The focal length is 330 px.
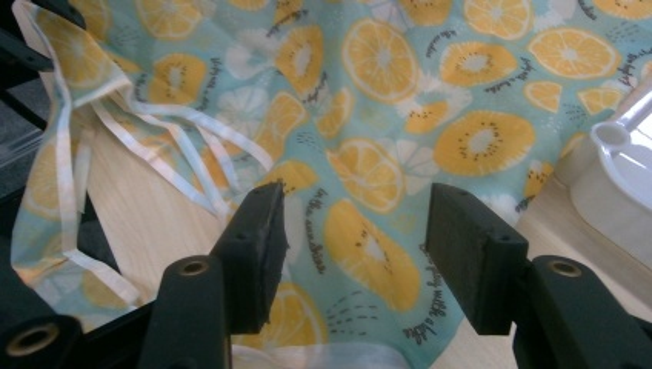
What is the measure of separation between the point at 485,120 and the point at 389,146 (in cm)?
5.2

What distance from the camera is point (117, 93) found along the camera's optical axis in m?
0.220

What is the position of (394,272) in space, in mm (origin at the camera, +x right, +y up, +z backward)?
(32, -40, -154)

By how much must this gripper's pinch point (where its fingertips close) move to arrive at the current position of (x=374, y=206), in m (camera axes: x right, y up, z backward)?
(0.017, -0.003, -0.063)

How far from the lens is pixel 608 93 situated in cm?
18.0

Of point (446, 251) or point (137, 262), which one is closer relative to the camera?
point (446, 251)

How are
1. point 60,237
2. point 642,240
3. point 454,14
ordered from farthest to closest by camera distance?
point 454,14
point 60,237
point 642,240

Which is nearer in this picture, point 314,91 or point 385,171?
point 385,171

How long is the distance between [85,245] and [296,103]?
0.492ft

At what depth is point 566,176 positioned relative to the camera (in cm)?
17.3

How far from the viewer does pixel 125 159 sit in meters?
0.217

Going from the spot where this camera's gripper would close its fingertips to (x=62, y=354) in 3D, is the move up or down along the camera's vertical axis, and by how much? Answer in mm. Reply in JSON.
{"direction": "down", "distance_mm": 18}

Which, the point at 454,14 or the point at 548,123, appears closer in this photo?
the point at 548,123

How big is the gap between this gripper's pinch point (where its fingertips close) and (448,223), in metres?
0.033

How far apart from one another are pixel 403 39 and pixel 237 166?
0.444ft

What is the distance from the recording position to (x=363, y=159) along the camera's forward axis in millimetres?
190

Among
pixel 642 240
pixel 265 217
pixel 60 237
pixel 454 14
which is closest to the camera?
pixel 265 217

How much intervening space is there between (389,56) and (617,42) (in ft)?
0.457

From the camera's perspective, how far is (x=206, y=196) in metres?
0.198

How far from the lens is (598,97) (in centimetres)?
17.7

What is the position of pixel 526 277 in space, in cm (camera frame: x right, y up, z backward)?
(4.1, -1.9, -6.8)

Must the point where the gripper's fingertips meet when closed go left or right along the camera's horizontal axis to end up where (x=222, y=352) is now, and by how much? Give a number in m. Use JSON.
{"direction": "left", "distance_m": 0.024}

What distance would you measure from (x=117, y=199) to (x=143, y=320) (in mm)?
169

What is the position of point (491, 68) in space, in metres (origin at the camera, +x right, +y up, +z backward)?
(0.101, 0.071, -0.200)

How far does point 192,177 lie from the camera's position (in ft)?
0.670

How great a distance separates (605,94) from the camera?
17.9 cm

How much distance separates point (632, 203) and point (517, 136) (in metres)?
0.053
